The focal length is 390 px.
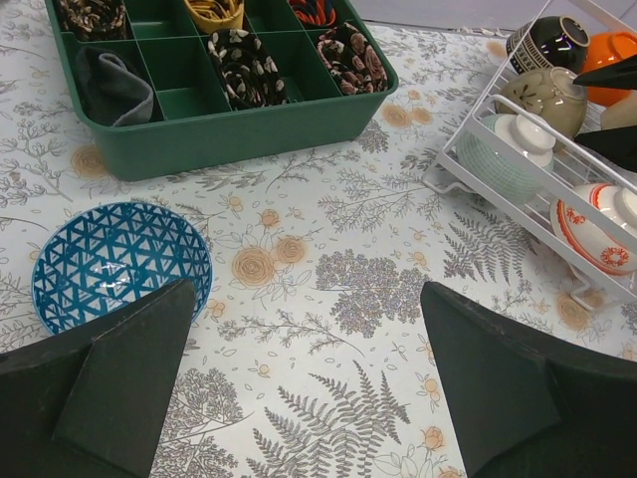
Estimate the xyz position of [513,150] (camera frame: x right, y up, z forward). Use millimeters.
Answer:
(194, 88, 371)

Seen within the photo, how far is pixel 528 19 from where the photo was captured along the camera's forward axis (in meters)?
0.688

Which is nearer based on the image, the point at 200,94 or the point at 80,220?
the point at 80,220

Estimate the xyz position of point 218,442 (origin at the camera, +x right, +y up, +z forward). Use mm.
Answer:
(-70, -152, 294)

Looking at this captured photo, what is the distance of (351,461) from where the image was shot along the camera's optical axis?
12.33 inches

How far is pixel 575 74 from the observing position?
46.8 centimetres

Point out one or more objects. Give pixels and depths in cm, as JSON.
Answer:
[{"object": "blue bowl", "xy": [120, 263], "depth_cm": 31.9}]

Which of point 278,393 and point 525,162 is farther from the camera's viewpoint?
point 525,162

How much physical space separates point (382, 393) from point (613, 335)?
0.996 feet

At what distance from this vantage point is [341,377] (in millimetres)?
341

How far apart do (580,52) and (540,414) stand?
0.598 m

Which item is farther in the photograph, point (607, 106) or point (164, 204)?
point (607, 106)

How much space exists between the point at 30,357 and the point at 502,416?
0.332ft

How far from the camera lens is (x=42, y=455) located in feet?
0.229

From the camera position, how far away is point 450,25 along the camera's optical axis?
65.4 centimetres

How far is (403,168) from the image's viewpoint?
1.539 feet

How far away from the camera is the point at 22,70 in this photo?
0.390 meters

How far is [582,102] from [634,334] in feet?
0.914
